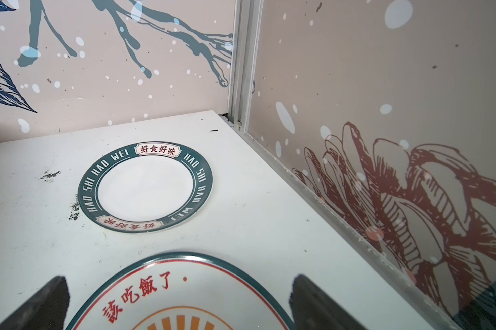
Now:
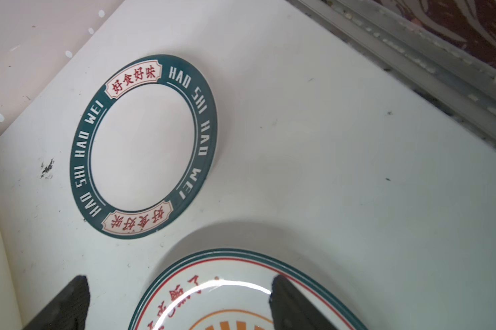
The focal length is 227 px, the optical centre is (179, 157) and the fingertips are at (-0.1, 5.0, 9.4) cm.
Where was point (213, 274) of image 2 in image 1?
[183, 275]
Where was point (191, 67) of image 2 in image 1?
[202, 158]
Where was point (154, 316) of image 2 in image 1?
[118, 297]
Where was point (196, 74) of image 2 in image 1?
[204, 162]
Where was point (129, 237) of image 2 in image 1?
[120, 231]
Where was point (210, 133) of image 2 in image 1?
[204, 192]
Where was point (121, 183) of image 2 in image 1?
[122, 200]
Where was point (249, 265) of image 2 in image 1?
[218, 272]
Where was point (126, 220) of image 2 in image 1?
[118, 223]
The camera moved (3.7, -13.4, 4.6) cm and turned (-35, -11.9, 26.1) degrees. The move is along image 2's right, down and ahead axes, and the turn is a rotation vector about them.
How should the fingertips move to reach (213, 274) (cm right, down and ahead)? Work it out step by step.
Match in image 1: (183, 275)
Lens distortion: small
With the camera's turn undone = (183, 275) rotated by (35, 11.9, -26.1) degrees = (246, 109)
Parallax in y = 109 − 274 = -165 px
Pixels from centre = 109 − 157 = -48 px
Depth = (focal length × move down − pixels from centre × move ahead) ÷ parallax = (227 × (-13.4) − (-48) × 4.6) ÷ (-165) = (-3041.8 − (-220.8)) ÷ (-165) = -2821 ÷ (-165) = 17.1 cm
Right of the camera ≈ 2.6 cm
Down from the camera ≈ 8.3 cm
Offset = (right, down, depth) − fingertips = (2.6, 8.3, 17.1) − (-0.1, 5.0, 9.4) = (2.7, 3.3, 7.7) cm
Would closing now pinch that exact spot? no
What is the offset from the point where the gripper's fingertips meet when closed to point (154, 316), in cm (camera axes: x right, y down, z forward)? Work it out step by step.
Match in image 1: (118, 297)
Lens distortion: small
With the camera's turn undone = (118, 297) rotated by (35, 11.9, -26.1) degrees = (199, 147)
Parallax in y = 147 − 316 = -169 px
Pixels from centre = 147 − 157 = -10 px
Depth = (focal length × move down − pixels from centre × move ahead) ÷ parallax = (227 × (-13.4) − (-10) × 4.6) ÷ (-169) = (-3041.8 − (-46)) ÷ (-169) = -2995.8 ÷ (-169) = 17.7 cm
Right of the camera ≈ -1.9 cm
Down from the camera ≈ 11.7 cm
Offset = (right, down, depth) − fingertips = (-1.9, 11.7, 17.7) − (-0.1, 5.0, 9.4) = (-1.8, 6.7, 8.3) cm
Would closing now pinch that exact spot? no
